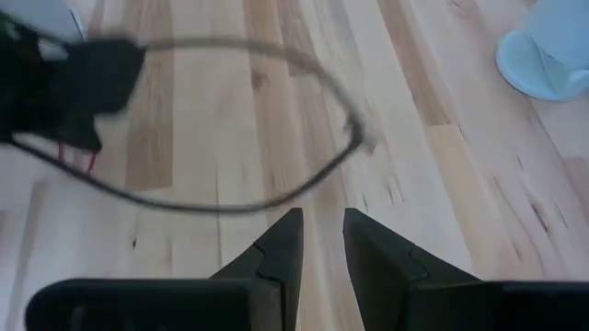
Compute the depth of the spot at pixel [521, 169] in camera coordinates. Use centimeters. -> Estimated at 30.2 cm.
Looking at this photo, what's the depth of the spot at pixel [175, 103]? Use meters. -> It's about 0.329 m away.
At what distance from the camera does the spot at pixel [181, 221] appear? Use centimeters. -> It's roughly 27.8 cm from the lens.
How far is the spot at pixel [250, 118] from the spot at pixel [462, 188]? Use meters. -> Approximately 0.227 m.
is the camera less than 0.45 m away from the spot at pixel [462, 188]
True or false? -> True.
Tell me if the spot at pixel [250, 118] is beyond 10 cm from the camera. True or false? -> True.
